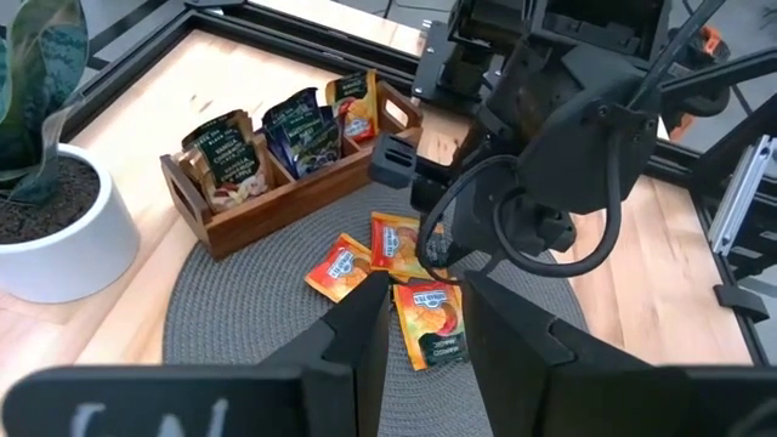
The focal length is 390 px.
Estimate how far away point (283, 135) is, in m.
0.346
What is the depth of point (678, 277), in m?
0.451
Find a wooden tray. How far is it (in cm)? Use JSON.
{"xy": [227, 230], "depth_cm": 31.4}
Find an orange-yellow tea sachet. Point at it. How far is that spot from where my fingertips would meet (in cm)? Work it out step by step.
Where the fingertips would meet: at (428, 290), depth ≈ 11.0 cm
Orange-yellow tea sachet: at (427, 301), depth ≈ 35.2 cm
Ahead = object depth − fingertip depth = 35.2 − 11.0 = 24.2 cm
Right of the fingertips ≈ 2.2 cm
Down from the fingertips ≈ 5.2 cm
Total distance = √(ahead² + right² + down²) = √(24.2² + 2.2² + 5.2²) = 24.8 cm
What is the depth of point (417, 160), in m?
0.320
